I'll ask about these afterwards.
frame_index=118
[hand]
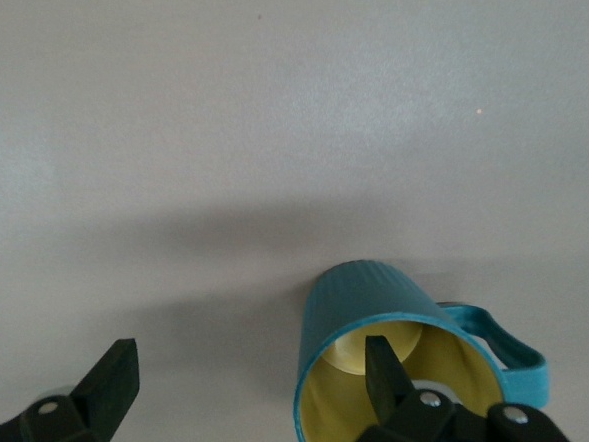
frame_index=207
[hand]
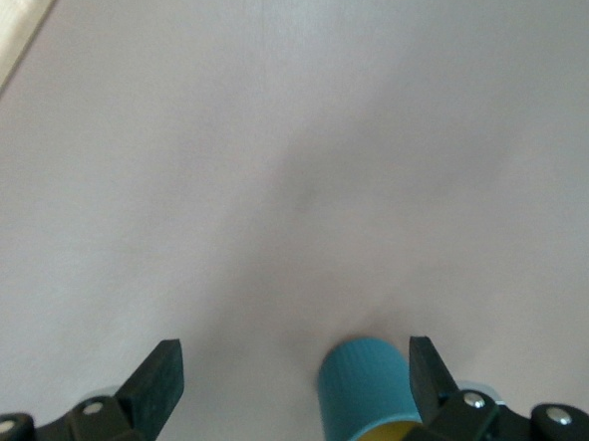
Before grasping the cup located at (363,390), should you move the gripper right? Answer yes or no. yes
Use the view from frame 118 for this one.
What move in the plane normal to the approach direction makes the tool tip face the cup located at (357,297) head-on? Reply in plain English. 4.7 cm to the right and 1.7 cm up to line up with the cup located at (357,297).
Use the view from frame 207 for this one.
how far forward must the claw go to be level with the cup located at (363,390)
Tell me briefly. The cup located at (363,390): 6.5 cm.
